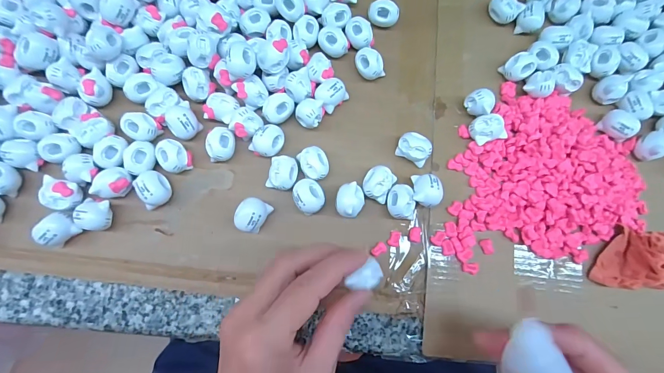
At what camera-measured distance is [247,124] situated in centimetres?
24.8

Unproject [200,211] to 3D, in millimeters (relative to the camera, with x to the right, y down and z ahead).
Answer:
(-102, 20, 253)

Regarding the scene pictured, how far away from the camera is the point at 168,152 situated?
24.0cm

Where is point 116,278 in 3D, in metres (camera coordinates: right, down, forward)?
(-0.161, 0.069, 0.246)

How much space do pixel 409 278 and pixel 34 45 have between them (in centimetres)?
32.1

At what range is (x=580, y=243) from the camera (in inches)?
10.10

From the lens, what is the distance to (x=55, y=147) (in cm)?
24.1

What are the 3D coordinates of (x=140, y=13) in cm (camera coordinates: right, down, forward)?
(-15.3, -13.8, 26.2)

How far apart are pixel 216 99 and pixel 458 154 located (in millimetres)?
197

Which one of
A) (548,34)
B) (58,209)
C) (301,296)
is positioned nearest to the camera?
(301,296)

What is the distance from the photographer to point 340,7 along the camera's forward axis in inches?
10.76

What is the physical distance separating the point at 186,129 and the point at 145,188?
0.05 metres

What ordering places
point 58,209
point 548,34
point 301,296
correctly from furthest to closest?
point 548,34
point 58,209
point 301,296

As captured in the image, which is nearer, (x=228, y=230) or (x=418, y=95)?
(x=228, y=230)

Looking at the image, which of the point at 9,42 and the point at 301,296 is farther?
the point at 9,42

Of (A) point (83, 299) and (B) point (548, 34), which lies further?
(B) point (548, 34)

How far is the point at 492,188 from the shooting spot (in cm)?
26.1

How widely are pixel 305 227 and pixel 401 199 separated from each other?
3.02 inches

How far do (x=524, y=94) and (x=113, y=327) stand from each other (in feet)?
1.22

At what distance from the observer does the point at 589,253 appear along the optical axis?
257 millimetres

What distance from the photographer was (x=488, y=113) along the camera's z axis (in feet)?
0.83

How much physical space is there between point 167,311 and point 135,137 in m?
0.13

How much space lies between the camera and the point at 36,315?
0.24 meters
